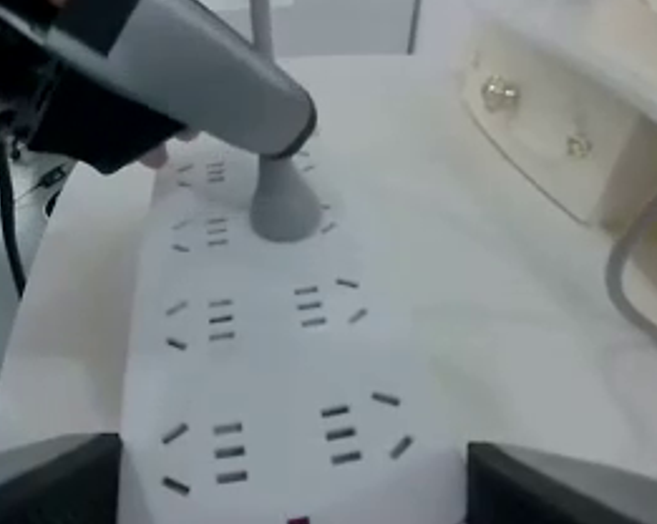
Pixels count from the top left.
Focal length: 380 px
The estimated depth of the white power strip at (278, 414) from the camera is 0.088 metres.
The distance from the camera to pixel (497, 177) is 0.236 metres.
Comparing pixel (242, 409) with pixel (414, 76), the nearer to the camera is pixel (242, 409).
Looking through the camera, pixel (607, 275) is about 0.181 metres away.
Pixel (240, 227) has a depth from the camera of 0.121 metres.
The z-distance from the camera to pixel (484, 316) is 0.161 metres.
Straight-line distance, pixel (497, 177) to the white power strip at (278, 414): 0.212 metres.
